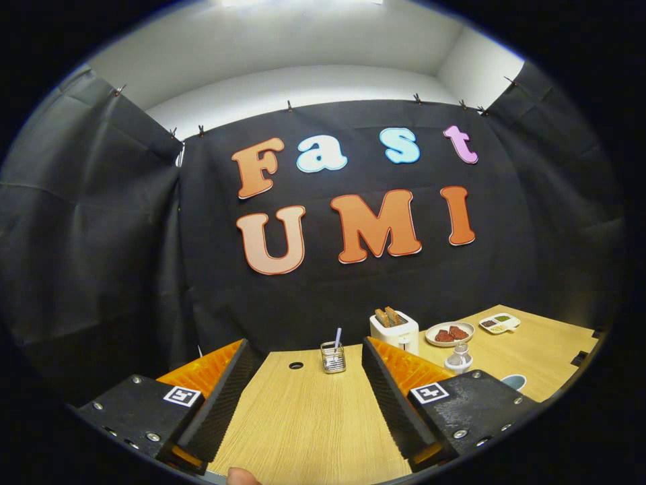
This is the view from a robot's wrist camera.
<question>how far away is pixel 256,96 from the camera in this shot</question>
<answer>1142 mm</answer>
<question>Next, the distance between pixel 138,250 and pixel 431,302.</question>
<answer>1281 mm</answer>
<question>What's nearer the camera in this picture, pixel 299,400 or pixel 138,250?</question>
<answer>pixel 299,400</answer>
